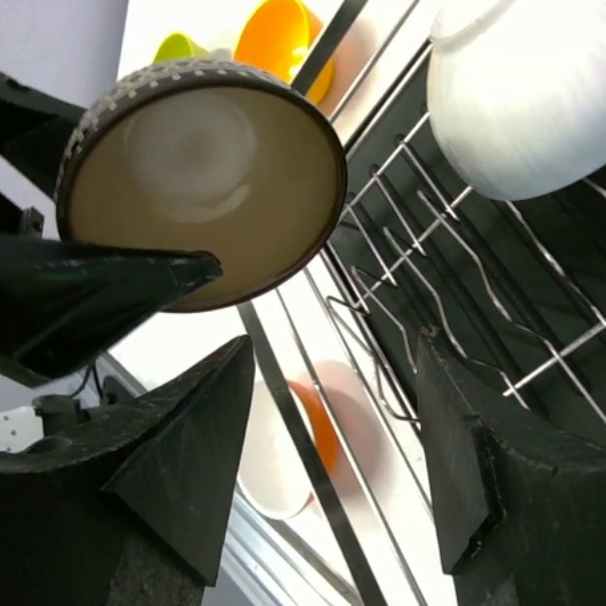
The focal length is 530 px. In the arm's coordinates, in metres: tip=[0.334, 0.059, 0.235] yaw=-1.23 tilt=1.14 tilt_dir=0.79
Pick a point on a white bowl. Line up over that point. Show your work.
White bowl: pixel (558, 63)
Spot straight below the gripper: (583, 337)
Error right in the picture ~ 0.038 m (measured in the arm's xy plane; from this camera angle, the point appears left of the landing spot)
Error up in the picture ~ 0.099 m
Picture right, in the arm's axes = (cos(yaw), sin(yaw)) = (cos(-1.23), sin(-1.23)) = (0.334, -0.942)
Picture up, in the arm's axes = (-sin(yaw), cos(yaw)) = (0.942, 0.334)
Move = error right * picture right + error up * picture up = 0.038 * (0.334, -0.942) + 0.099 * (0.942, 0.334) = (0.106, -0.003) m
New position = tip + move = (0.334, 0.059) + (0.106, -0.003) = (0.440, 0.056) m
Distance to move = sqrt(0.106**2 + (-0.003)**2) = 0.106 m
Lined up already (within 0.02 m)? 0.106 >= 0.02, so no
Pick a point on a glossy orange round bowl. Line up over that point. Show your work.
Glossy orange round bowl: pixel (280, 32)
Spot straight below the gripper: (583, 337)
Error right in the picture ~ -0.258 m
Error up in the picture ~ 0.275 m
Picture right, in the arm's axes = (cos(yaw), sin(yaw)) = (cos(-1.23), sin(-1.23)) = (0.334, -0.942)
Picture up, in the arm's axes = (-sin(yaw), cos(yaw)) = (0.942, 0.334)
Move = error right * picture right + error up * picture up = -0.258 * (0.334, -0.942) + 0.275 * (0.942, 0.334) = (0.173, 0.335) m
New position = tip + move = (0.334, 0.059) + (0.173, 0.335) = (0.507, 0.394) m
Distance to move = sqrt(0.173**2 + 0.335**2) = 0.377 m
Lined up already (within 0.02 m)? 0.377 >= 0.02, so no
